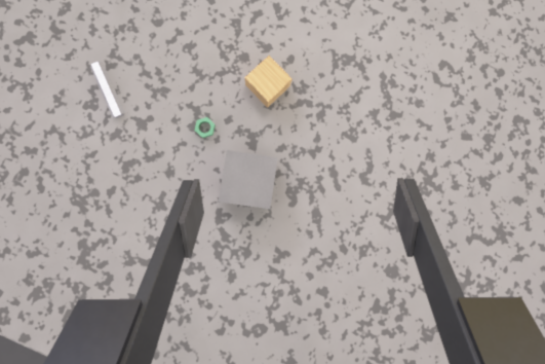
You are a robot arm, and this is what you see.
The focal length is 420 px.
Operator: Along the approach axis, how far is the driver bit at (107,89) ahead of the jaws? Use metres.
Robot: Approx. 0.165m.
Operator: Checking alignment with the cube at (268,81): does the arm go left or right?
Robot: Confirmed: left.
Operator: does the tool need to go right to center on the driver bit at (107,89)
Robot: No
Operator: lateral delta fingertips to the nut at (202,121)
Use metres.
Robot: Approximately 0.068m to the left.
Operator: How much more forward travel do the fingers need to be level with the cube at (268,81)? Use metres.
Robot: Roughly 0.164m ahead of the tips.
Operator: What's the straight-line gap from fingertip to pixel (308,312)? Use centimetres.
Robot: 19.5cm, roughly.
